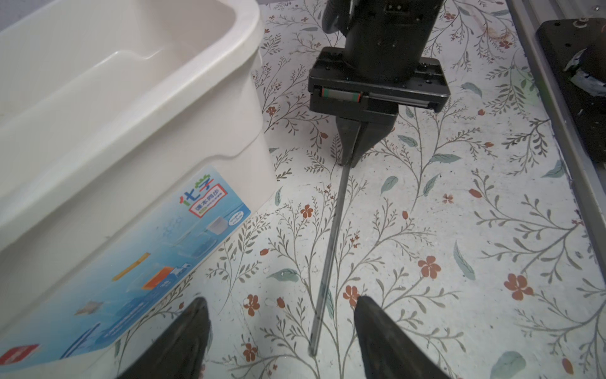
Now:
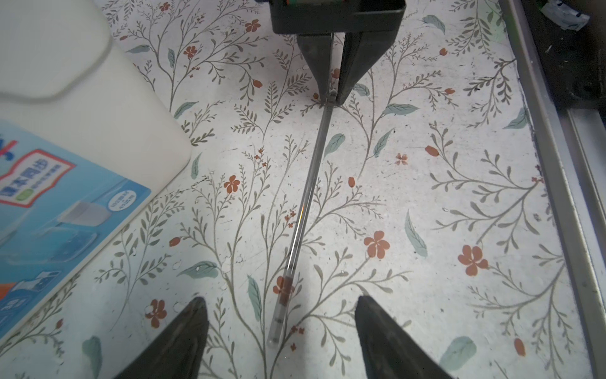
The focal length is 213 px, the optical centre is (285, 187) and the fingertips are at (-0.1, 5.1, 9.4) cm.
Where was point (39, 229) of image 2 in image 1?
[197, 233]
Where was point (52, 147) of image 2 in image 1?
[223, 183]
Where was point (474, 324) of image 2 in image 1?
[523, 342]
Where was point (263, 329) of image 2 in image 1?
[336, 326]
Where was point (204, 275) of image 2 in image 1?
[287, 279]
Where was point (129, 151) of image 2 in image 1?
[251, 184]
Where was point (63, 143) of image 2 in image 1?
[228, 180]
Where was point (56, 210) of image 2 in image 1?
[209, 221]
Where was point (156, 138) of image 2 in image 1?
[265, 176]
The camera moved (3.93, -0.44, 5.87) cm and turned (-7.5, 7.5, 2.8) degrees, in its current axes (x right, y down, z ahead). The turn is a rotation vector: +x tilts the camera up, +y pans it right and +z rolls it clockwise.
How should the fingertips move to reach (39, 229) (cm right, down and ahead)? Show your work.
In image 1: (197, 233)
Lens distortion: small
Corrected for the turn = (197, 233) rotated by (7.5, -7.5, -2.8) degrees = (166, 212)
Shift in x = 166 - 39 = 127 px
Pixels from centre = 166 - 285 = -119 px
Depth = (focal length * move right - pixels from centre * move ahead) / shift = (213 * 3.93 - (-119) * 5.87) / 127 = (837.09 - (-698.53)) / 127 = 1535.62 / 127 = 12.1 cm
Right of the camera: about -14.1 cm
Down from the camera: about 2.3 cm
From the fingertips = (right, down, depth) - fingertips = (-14.1, 2.3, 12.1) - (-0.1, 5.1, 9.4) = (-14.0, -2.8, 2.7) cm
Between the fingers? no
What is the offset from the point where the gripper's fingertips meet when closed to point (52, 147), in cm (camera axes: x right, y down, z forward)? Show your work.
In image 1: (223, 183)
Lens distortion: small
Corrected for the turn = (223, 183) rotated by (7.5, -7.5, -2.8) degrees = (190, 158)
Shift in x = 190 - 52 = 138 px
Pixels from centre = 190 - 285 = -95 px
Depth = (focal length * move right - pixels from centre * move ahead) / shift = (213 * 3.93 - (-95) * 5.87) / 138 = (837.09 - (-557.65)) / 138 = 1394.74 / 138 = 10.1 cm
Right of the camera = (x - centre x) * depth / focal length = (52 - 285) * 10.1 / 213 = -11.0 cm
Down from the camera = (y - centre y) * depth / focal length = (147 - 187) * 10.1 / 213 = -1.9 cm
From the fingertips = (right, down, depth) - fingertips = (-11.0, -1.9, 10.1) - (-0.1, 5.1, 9.4) = (-10.9, -7.0, 0.7) cm
Between the fingers? no
